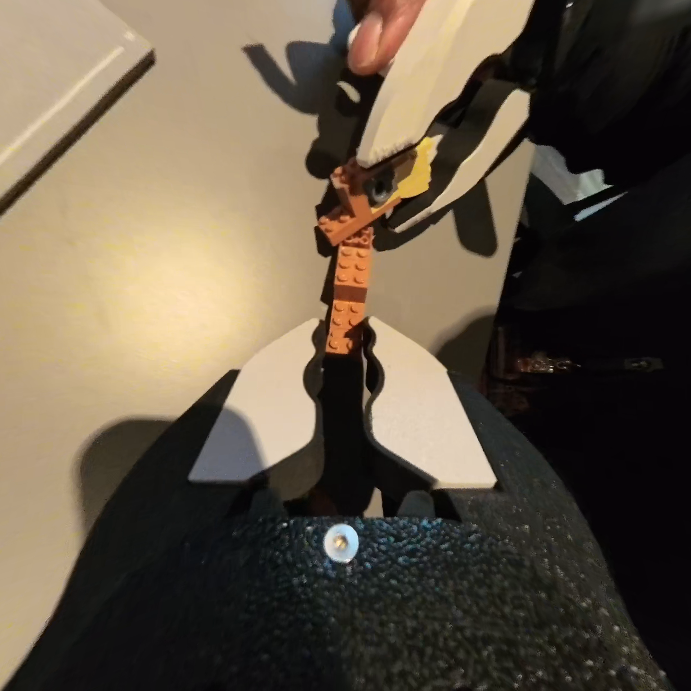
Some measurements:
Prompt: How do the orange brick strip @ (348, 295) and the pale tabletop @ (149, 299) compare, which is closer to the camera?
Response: That's the pale tabletop.

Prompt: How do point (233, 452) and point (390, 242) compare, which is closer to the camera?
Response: That's point (233, 452).

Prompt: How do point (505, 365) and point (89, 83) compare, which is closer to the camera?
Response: That's point (89, 83).

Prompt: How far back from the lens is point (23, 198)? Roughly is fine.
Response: The depth is 99 mm.

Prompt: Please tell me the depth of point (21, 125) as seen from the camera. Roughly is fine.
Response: Estimated at 98 mm.

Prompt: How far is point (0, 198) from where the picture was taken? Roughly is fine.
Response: 94 mm from the camera.

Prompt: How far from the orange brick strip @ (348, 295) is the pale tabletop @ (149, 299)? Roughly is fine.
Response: That's roughly 83 mm.

